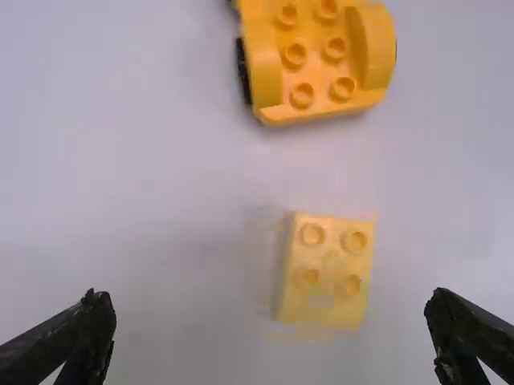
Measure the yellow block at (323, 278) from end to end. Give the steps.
True span ~ 4.2 cm
Edges: (317, 322), (332, 216)
Apparent span = sqrt((332 - 317)**2 + (322 - 216)**2) = 107 px
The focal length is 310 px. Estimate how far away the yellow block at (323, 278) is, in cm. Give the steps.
Depth = focal length * true span / apparent span = 310 * 4.2 / 107 = 12.2 cm
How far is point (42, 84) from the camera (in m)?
0.138
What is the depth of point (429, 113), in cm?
14.6
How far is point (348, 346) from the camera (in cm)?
13.9
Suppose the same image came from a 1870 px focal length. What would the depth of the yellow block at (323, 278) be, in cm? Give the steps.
Depth = focal length * true span / apparent span = 1870 * 4.2 / 107 = 73.4 cm
